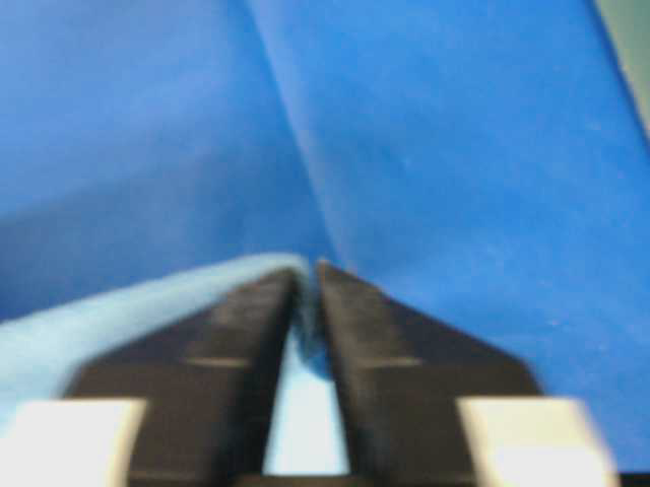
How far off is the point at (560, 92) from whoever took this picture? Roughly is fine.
Estimated at 29 cm.
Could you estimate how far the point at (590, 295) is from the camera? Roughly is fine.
Close to 27 cm.
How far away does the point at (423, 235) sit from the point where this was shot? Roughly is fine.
Roughly 27 cm from the viewpoint.
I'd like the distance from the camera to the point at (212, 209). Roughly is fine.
Maybe 26 cm.
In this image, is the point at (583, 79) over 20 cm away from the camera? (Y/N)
Y
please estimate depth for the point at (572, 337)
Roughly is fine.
It's roughly 27 cm from the lens.
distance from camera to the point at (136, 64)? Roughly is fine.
26 cm, roughly.
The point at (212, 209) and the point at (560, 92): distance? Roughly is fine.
Straight line: 16 cm.
